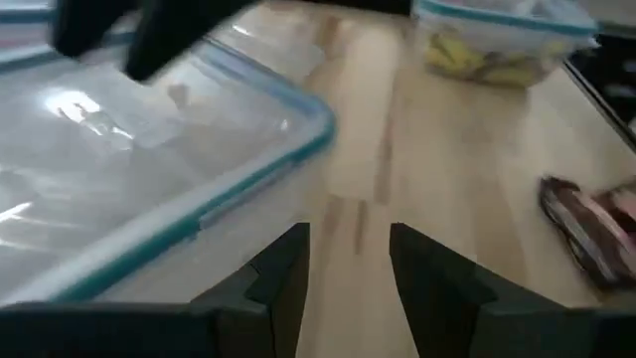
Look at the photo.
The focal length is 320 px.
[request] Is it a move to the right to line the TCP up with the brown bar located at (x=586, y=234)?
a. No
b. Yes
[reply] b. Yes
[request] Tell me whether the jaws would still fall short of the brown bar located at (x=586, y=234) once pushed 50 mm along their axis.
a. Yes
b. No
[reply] a. Yes
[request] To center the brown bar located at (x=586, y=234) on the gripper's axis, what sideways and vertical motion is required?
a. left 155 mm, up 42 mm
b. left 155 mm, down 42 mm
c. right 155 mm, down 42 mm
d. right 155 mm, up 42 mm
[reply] c. right 155 mm, down 42 mm
